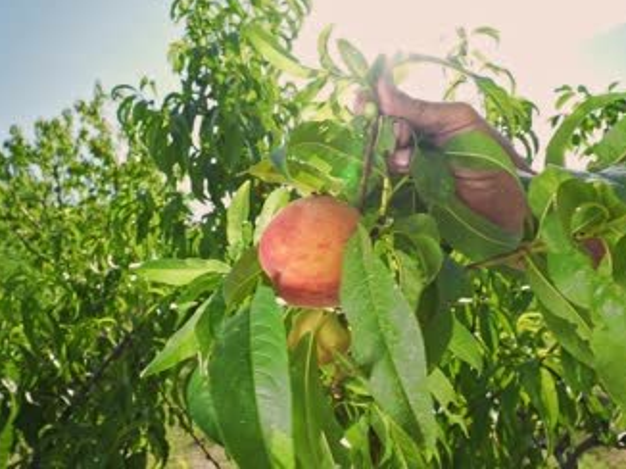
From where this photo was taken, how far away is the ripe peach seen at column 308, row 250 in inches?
Its depth is about 18.2in.
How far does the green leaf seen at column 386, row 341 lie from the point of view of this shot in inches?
13.6in from the camera.
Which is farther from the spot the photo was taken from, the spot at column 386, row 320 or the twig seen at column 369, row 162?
The twig seen at column 369, row 162 is further away.
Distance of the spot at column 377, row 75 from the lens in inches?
I'd estimate 15.7in.
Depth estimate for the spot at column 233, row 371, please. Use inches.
The camera is 13.0in from the spot at column 233, row 371.
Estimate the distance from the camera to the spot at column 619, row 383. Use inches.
I'd estimate 15.1in.
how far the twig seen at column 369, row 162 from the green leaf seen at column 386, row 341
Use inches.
approx 4.7in
